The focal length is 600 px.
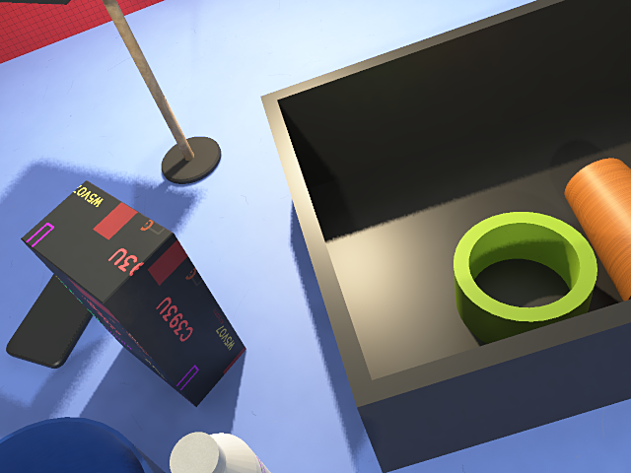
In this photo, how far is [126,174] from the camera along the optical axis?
0.69 meters

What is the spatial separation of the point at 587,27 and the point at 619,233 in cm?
21.2

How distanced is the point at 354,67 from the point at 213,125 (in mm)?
242

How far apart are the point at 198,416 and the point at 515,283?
0.28 metres

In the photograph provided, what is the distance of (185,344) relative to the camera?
44.7 cm

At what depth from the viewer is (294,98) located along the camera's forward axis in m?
0.53

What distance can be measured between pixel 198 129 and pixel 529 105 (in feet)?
1.20

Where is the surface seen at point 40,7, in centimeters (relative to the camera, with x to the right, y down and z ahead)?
(-41.0, -34.3, 88.0)

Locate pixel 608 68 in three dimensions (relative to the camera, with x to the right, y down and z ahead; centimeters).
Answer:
(27.8, -16.0, 59.2)

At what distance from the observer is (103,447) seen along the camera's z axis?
435 millimetres

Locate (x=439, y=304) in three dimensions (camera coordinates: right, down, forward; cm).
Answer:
(10.1, 5.6, 50.2)

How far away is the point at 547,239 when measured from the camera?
480 mm

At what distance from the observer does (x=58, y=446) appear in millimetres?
428

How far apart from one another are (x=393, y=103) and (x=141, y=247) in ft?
0.93

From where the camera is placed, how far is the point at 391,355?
0.48m

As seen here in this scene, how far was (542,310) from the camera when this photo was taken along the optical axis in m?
0.43

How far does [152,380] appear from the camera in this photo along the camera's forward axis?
1.693ft

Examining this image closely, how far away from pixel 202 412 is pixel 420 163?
0.31 m
